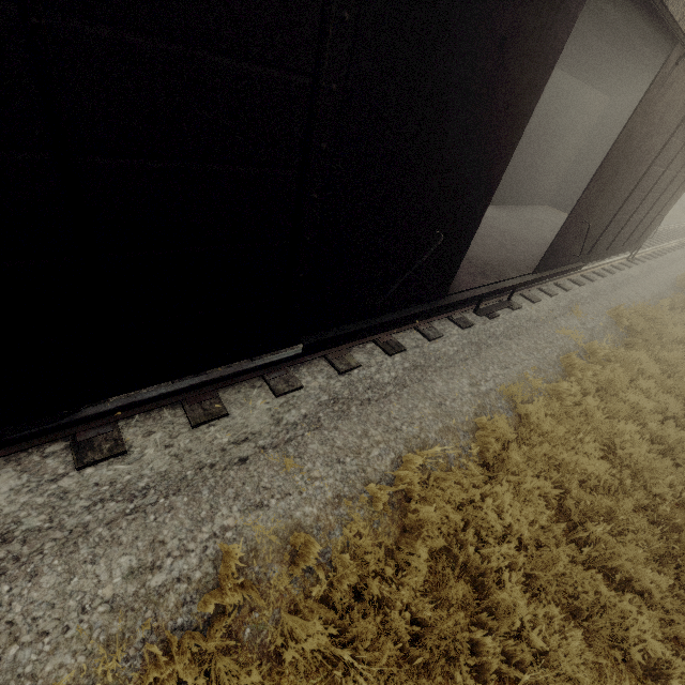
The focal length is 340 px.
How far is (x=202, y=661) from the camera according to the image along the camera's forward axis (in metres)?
2.71

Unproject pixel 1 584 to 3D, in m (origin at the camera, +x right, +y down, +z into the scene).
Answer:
(-2.58, 1.83, 2.59)

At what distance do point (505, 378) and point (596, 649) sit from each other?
3.63 metres

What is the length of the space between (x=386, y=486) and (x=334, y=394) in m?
1.37

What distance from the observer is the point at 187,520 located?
126 inches

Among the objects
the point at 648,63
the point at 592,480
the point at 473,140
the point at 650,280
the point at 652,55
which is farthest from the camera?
the point at 650,280

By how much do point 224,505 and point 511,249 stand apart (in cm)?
718

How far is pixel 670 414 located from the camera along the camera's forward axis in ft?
21.6

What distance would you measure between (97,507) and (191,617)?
125 centimetres

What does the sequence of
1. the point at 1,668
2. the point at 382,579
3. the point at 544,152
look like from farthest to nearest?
1. the point at 544,152
2. the point at 382,579
3. the point at 1,668

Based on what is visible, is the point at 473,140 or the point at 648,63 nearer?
the point at 473,140

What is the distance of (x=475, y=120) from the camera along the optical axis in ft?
10.0

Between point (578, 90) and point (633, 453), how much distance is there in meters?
9.93

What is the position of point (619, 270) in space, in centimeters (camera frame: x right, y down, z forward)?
(1038, -271, 1285)

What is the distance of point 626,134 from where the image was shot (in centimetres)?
514

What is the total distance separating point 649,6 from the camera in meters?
3.64

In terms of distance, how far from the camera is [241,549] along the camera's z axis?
3.15 m

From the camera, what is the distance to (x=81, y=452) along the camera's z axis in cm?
327

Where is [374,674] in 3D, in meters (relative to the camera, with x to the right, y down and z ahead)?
(0.26, 2.71, 2.79)

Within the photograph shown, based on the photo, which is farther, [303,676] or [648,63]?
[648,63]

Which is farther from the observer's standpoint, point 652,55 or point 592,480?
point 652,55

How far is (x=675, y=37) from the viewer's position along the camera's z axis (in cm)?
429

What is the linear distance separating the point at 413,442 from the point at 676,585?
347cm
